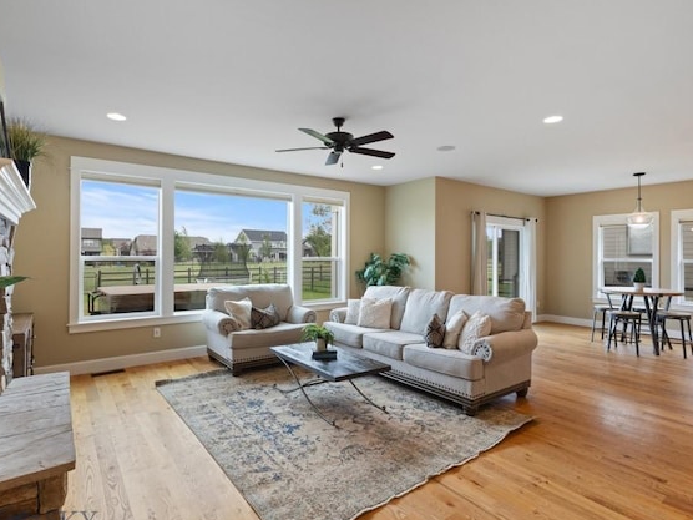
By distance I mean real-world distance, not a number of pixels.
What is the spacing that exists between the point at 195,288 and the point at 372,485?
3.85 meters

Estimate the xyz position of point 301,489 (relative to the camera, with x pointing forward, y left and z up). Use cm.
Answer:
(226, 26, -133)

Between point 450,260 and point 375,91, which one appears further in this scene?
point 450,260

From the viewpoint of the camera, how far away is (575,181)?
6560 millimetres

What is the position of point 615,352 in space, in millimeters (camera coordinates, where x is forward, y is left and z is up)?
(5529, -3827, -1311)

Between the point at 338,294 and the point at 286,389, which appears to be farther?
the point at 338,294

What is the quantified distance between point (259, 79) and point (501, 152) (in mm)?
3240

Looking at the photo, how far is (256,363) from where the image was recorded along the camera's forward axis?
4.42 meters

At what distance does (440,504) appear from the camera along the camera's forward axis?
215 cm

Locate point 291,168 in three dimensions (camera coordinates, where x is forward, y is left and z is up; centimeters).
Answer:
(568, 82, 135)

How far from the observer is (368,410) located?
11.1 feet

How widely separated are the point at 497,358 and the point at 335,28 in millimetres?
2809

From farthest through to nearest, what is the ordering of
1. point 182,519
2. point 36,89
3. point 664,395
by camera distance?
point 664,395 → point 36,89 → point 182,519

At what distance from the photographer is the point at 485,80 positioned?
9.46 ft

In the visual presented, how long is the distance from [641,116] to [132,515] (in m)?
4.91

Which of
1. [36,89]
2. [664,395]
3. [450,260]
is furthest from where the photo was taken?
[450,260]

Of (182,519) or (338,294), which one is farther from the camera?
(338,294)

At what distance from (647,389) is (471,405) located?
2.17 meters

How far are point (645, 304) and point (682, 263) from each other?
1.13m

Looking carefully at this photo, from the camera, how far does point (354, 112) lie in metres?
3.49

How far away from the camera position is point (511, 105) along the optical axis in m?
3.33

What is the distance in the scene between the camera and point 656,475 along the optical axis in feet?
8.01

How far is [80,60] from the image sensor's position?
2.59 metres
